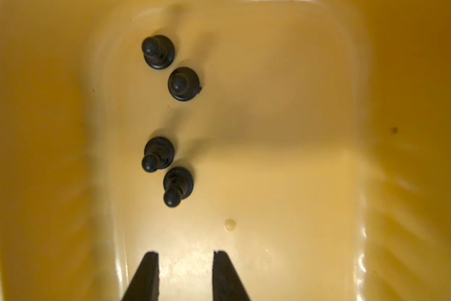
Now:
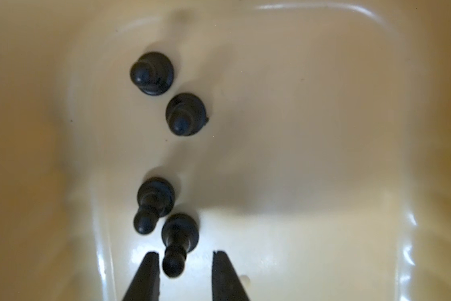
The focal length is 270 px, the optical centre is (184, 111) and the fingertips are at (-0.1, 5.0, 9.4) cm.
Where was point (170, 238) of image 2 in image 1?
[170, 183]
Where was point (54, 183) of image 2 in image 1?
[79, 136]
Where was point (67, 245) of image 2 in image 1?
[86, 190]
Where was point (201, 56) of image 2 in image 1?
[194, 39]
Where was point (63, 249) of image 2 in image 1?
[83, 193]
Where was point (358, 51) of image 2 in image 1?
[317, 35]
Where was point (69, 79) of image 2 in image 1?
[93, 56]
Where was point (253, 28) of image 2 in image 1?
[235, 17]
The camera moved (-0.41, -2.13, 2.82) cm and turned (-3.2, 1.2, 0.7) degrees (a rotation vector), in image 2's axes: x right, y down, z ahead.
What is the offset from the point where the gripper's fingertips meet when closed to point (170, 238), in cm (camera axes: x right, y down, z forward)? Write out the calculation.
In image 1: (170, 183)
Lens distortion: small
With the camera's turn undone = (170, 183) rotated by (3.2, -1.2, -0.7) degrees = (165, 167)
Parallax in y = 167 − 238 = -71 px
Pixels from centre = 167 − 111 = 56 px
Depth = (focal length × move down − pixels from centre × move ahead) / parallax = (270 × (-2.13) − 56 × 2.82) / (-71) = (-575.1 − 157.92) / (-71) = -733.02 / (-71) = 10.3 cm
Right of the camera ≈ -0.5 cm
Down from the camera ≈ 4.5 cm
Offset = (right, down, depth) − fingertips = (-0.5, 4.5, 10.3) − (-0.1, 5.0, 9.4) = (-0.4, -0.5, 0.9) cm
Between the fingers? maybe
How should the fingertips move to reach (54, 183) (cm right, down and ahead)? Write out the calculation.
In image 1: (79, 136)
Lens distortion: small
With the camera's turn undone = (79, 136) rotated by (3.2, -1.2, -0.7) degrees = (73, 122)
Parallax in y = 122 − 183 = -61 px
Pixels from centre = 122 − 111 = 11 px
Depth = (focal length × move down − pixels from centre × move ahead) / parallax = (270 × (-2.13) − 11 × 2.82) / (-61) = (-575.1 − 31.02) / (-61) = -606.12 / (-61) = 9.9 cm
Right of the camera = (x − centre x) × depth / focal length = (54 − 184) × 9.9 / 270 = -4.8 cm
Down from the camera = (y − centre y) × depth / focal length = (183 − 111) × 9.9 / 270 = 2.6 cm
Offset = (right, down, depth) − fingertips = (-4.8, 2.6, 9.9) − (-0.1, 5.0, 9.4) = (-4.7, -2.4, 0.5) cm
Between the fingers? no
